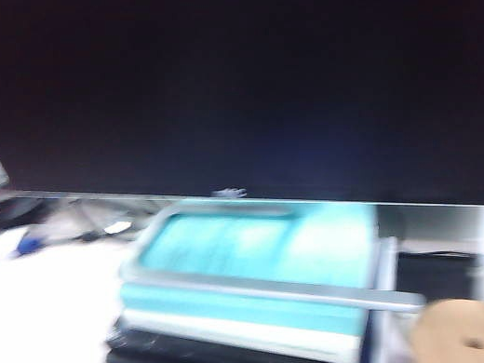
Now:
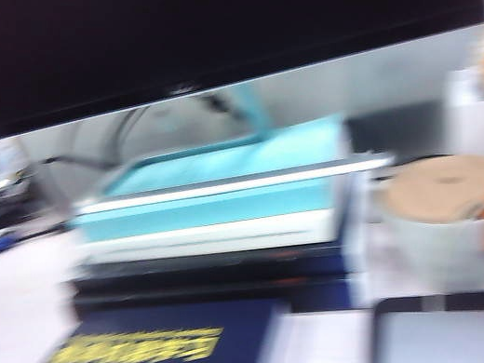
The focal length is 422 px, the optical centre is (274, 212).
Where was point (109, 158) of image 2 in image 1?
hidden
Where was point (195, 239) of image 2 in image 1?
[227, 332]
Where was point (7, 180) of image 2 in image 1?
hidden
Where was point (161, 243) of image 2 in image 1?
[194, 327]
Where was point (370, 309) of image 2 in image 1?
out of view
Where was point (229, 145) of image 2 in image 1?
[263, 217]
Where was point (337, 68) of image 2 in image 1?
hidden
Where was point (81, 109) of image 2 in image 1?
[127, 186]
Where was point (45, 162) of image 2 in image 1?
hidden
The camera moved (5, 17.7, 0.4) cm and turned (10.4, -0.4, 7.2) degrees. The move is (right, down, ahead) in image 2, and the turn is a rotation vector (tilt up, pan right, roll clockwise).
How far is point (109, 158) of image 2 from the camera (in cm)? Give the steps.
Same point in image 1: hidden, so can't triangulate
Depth ≈ 64.3 cm
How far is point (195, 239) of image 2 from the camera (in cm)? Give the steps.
Same point in image 1: (227, 332)
Lens distortion: small
With the camera's turn undone = (227, 332) rotated by (-10.4, 0.4, -7.2) degrees = (248, 425)
Disparity in y = 425 - 239 = 186 px
Pixels from centre = 425 - 212 = 213 px
Depth = (focal length · move down - pixels from centre · move ahead) / disparity = (422 · 17.7 - 213 · 0.4) / 186 = (7469.4 - 85.2) / 186 = 7384.2 / 186 = 39.7 cm
